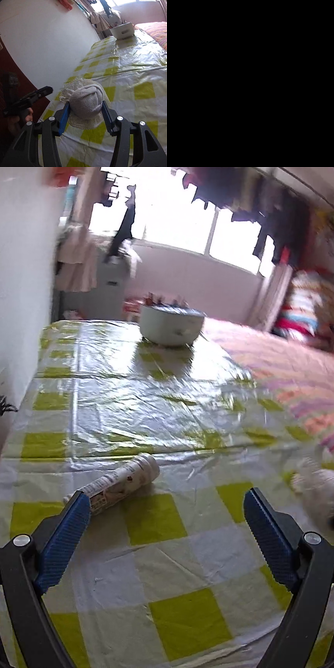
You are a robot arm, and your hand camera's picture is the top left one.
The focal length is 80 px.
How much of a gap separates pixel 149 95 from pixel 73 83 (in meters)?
0.18

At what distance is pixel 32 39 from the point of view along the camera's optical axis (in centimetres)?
47.5

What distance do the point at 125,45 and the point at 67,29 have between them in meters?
0.73

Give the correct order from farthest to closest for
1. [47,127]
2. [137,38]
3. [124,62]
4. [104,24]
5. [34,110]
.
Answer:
[104,24] → [137,38] → [34,110] → [124,62] → [47,127]

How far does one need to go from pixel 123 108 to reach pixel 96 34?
158.3cm

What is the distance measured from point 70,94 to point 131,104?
0.460 feet

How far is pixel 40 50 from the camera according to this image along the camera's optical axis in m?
0.54

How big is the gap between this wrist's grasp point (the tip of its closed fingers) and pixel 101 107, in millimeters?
26

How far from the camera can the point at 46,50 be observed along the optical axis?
581 millimetres

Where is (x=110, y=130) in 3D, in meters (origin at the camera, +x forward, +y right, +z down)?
(0.067, 0.028, 0.048)

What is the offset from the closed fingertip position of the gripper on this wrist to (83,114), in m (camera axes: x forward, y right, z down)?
(-0.012, -0.004, 0.010)

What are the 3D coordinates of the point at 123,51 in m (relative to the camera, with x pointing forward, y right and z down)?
(0.355, 0.213, -0.169)

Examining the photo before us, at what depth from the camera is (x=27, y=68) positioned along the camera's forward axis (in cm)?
45.3

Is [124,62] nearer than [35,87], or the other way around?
[124,62]

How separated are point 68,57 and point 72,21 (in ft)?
2.03

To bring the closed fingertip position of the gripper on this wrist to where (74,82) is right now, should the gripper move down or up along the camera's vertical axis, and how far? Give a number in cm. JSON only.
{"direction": "up", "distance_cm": 4.1}

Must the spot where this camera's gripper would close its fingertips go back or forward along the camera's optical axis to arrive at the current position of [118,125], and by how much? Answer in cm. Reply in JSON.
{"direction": "back", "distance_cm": 6.1}

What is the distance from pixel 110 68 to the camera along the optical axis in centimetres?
31.6

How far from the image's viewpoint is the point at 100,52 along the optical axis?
0.53m

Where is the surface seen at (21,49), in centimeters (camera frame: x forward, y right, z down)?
(41.4, -46.2, -25.5)

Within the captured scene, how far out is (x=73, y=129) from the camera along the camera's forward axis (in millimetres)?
190

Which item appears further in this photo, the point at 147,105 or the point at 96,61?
the point at 96,61

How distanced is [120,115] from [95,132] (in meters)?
0.07

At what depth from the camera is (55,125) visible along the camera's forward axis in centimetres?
7.1

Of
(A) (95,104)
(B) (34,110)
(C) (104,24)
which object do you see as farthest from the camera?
(C) (104,24)

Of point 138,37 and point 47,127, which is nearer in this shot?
point 47,127

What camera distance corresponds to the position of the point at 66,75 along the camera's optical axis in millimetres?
729
